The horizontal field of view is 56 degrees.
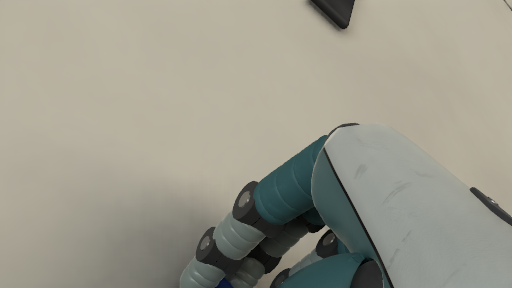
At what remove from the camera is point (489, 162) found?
453mm

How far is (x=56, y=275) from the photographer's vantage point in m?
0.172

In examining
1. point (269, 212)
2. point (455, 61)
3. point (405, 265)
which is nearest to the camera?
point (405, 265)

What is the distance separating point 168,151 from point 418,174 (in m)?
0.141

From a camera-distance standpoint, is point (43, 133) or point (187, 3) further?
point (187, 3)

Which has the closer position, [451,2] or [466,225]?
[466,225]

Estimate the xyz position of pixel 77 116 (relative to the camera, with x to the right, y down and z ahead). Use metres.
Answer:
(-0.076, -0.012, 0.205)

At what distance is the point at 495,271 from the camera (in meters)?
0.076

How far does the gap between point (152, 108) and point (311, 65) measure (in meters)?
0.142

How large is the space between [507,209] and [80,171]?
38.3 cm

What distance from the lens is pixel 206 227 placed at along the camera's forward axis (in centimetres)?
22.1

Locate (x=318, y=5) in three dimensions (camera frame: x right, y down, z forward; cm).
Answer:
(4.8, -10.7, 37.1)

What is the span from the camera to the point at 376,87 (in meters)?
0.381

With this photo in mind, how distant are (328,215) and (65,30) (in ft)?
0.526

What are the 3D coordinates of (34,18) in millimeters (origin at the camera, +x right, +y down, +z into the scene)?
(-98, -56, 213)

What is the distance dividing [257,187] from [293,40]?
0.625 ft

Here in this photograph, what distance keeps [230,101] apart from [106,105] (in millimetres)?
75

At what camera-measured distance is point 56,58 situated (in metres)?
0.211

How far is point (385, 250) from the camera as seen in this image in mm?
95

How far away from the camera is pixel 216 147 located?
0.247m

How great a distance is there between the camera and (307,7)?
36.9 cm

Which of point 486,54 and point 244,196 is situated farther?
point 486,54

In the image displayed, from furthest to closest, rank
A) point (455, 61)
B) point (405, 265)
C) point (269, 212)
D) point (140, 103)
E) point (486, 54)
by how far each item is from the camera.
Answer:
point (486, 54) > point (455, 61) > point (140, 103) > point (269, 212) > point (405, 265)
